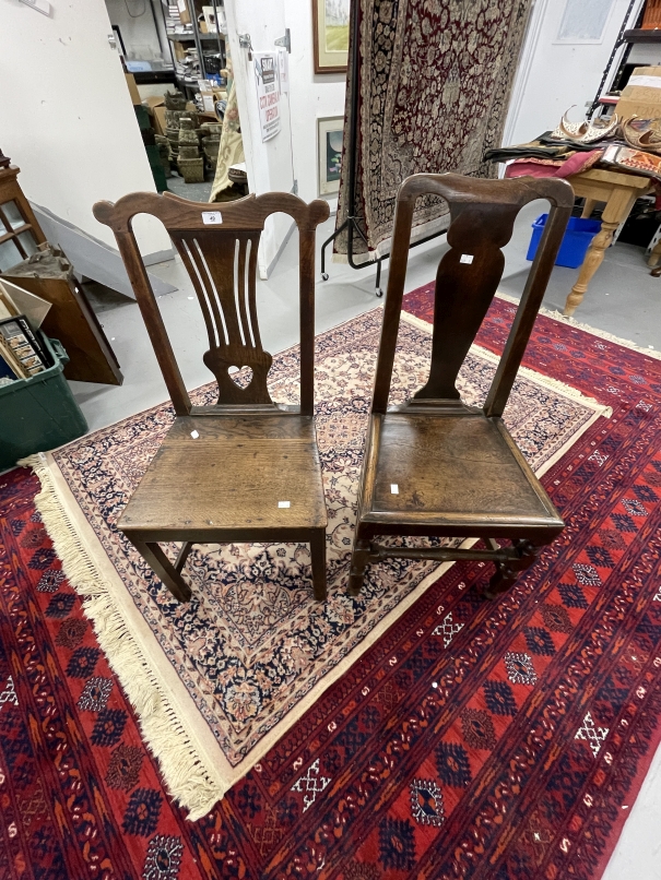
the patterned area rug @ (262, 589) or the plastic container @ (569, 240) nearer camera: The patterned area rug.
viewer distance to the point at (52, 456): 161 centimetres.
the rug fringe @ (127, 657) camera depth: 117 centimetres.
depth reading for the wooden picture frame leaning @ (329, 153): 325 centimetres.
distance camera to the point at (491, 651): 120 centimetres.
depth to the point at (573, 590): 130 centimetres.
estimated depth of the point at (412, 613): 126 centimetres.
